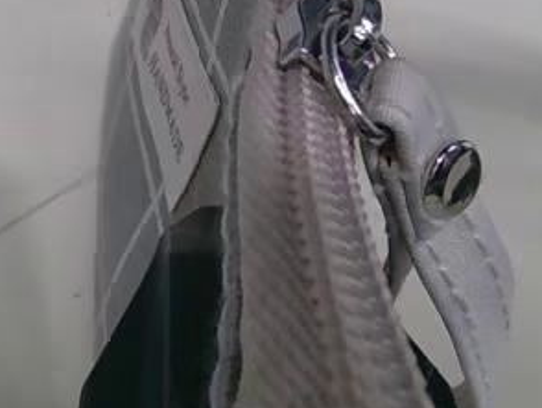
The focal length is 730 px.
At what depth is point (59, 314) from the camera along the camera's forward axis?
0.208m

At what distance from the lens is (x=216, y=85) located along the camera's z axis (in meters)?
0.108

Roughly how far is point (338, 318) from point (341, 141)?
18 millimetres

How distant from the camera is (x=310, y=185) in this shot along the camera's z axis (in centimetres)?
6.6

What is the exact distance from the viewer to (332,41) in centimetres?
7.6

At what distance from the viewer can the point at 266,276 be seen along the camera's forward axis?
0.207 feet

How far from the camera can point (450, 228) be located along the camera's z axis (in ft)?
0.264

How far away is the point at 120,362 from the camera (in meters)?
0.068

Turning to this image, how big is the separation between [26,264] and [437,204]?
0.174 m

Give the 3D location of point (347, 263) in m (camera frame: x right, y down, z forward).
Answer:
(0.006, 0.005, 0.062)

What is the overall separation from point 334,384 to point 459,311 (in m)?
0.033

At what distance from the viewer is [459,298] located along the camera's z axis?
86 millimetres

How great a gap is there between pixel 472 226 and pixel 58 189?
19.7 centimetres

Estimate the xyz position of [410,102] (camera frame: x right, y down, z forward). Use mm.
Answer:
(14, -10, 74)

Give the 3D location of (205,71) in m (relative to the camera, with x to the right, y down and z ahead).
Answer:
(-0.010, -0.021, 0.114)

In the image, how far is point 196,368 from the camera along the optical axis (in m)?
0.064

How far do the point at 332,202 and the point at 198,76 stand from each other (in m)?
0.057
